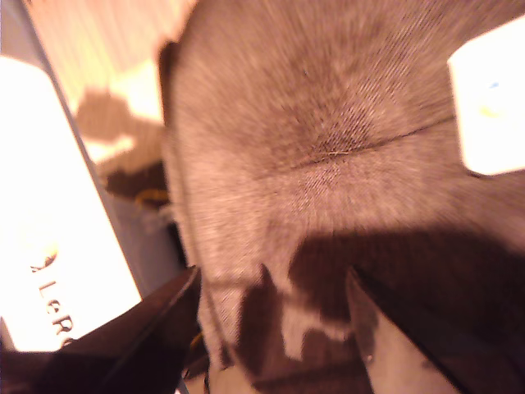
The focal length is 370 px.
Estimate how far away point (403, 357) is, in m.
0.090
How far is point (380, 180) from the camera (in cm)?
15.9
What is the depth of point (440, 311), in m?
0.150
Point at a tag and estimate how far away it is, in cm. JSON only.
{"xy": [492, 107], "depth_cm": 12.6}
